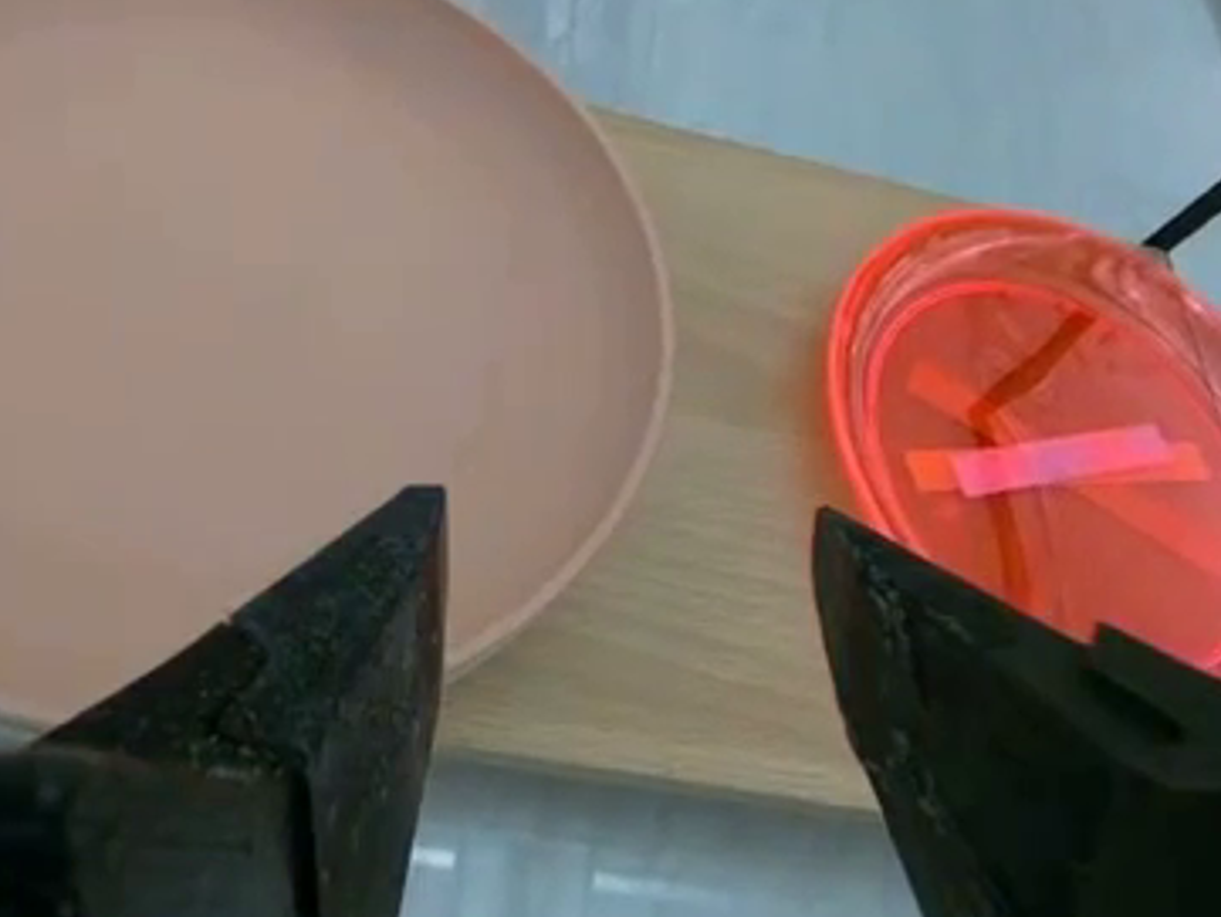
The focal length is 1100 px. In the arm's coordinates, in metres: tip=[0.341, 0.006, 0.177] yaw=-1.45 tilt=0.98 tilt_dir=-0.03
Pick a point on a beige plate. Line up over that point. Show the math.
Beige plate: pixel (140, 258)
Where the gripper would land: (383, 856)
Gap right in the picture ≈ -0.069 m
Gap up in the picture ≈ 0.102 m
Picture right, in the arm's axes = (cos(yaw), sin(yaw)) = (cos(-1.45), sin(-1.45)) = (0.121, -0.993)
Picture up, in the arm's axes = (-sin(yaw), cos(yaw)) = (0.993, 0.121)
Move = gap right × picture right + gap up × picture up = -0.069 × (0.121, -0.993) + 0.102 × (0.993, 0.121) = (0.093, 0.081) m
Target = tip + move = (0.341, 0.006) + (0.093, 0.081) = (0.434, 0.087) m
Distance to move = √(0.093² + 0.081²) = 0.123 m
Lined up before moving (within 0.02 m)? 0.123 ≥ 0.02, so no
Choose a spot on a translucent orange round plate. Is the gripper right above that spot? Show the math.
Translucent orange round plate: pixel (1087, 455)
Where the gripper would land: (383, 856)
Gap right in the picture ≈ 0.183 m
Gap up in the picture ≈ 0.101 m
Picture right, in the arm's axes = (cos(yaw), sin(yaw)) = (cos(-1.45), sin(-1.45)) = (0.121, -0.993)
Picture up, in the arm's axes = (-sin(yaw), cos(yaw)) = (0.993, 0.121)
Move = gap right × picture right + gap up × picture up = 0.183 × (0.121, -0.993) + 0.101 × (0.993, 0.121) = (0.122, -0.169) m
Target = tip + move = (0.341, 0.006) + (0.122, -0.169) = (0.463, -0.163) m
Distance to move = √(0.122² + (-0.169)²) = 0.208 m
Lined up (within 0.02 m)? 0.208 ≥ 0.02, so no
